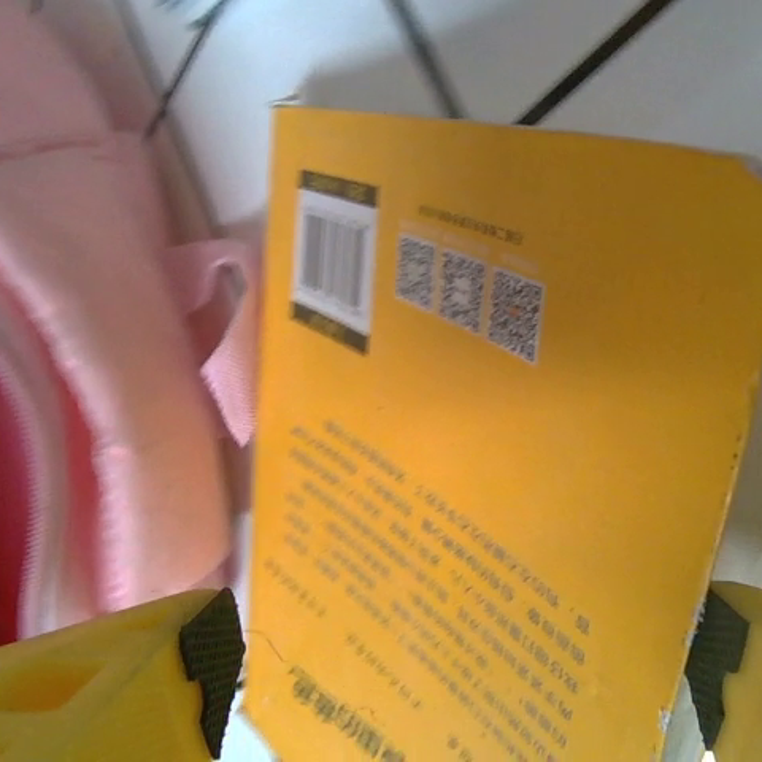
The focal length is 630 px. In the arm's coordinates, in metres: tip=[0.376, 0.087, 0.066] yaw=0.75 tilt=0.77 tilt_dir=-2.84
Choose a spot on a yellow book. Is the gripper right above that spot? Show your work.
Yellow book: pixel (494, 413)
Spot straight below the gripper: (532, 573)
Gap right in the picture ≈ -0.009 m
Gap up in the picture ≈ 0.027 m
Picture right, in the arm's axes = (cos(yaw), sin(yaw)) = (cos(0.75), sin(0.75)) = (0.732, 0.682)
Picture up, in the arm's axes = (-sin(yaw), cos(yaw)) = (-0.682, 0.732)
Move = gap right × picture right + gap up × picture up = -0.009 × (0.732, 0.682) + 0.027 × (-0.682, 0.732) = (-0.025, 0.014) m
Goal = tip + move = (0.376, 0.087) + (-0.025, 0.014) = (0.351, 0.101) m
Length of the move = √((-0.025)² + 0.014²) = 0.029 m
Lined up (within 0.02 m)? 0.029 ≥ 0.02, so no
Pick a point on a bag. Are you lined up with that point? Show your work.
Bag: pixel (97, 318)
Spot straight below the gripper: (532, 573)
Gap right in the picture ≈ -0.154 m
Gap up in the picture ≈ 0.043 m
Picture right, in the arm's axes = (cos(yaw), sin(yaw)) = (cos(0.75), sin(0.75)) = (0.732, 0.682)
Picture up, in the arm's axes = (-sin(yaw), cos(yaw)) = (-0.682, 0.732)
Move = gap right × picture right + gap up × picture up = -0.154 × (0.732, 0.682) + 0.043 × (-0.682, 0.732) = (-0.142, -0.074) m
Goal = tip + move = (0.376, 0.087) + (-0.142, -0.074) = (0.234, 0.013) m
Length of the move = √((-0.142)² + (-0.074)²) = 0.160 m
Lined up (within 0.02 m)? 0.160 ≥ 0.02, so no
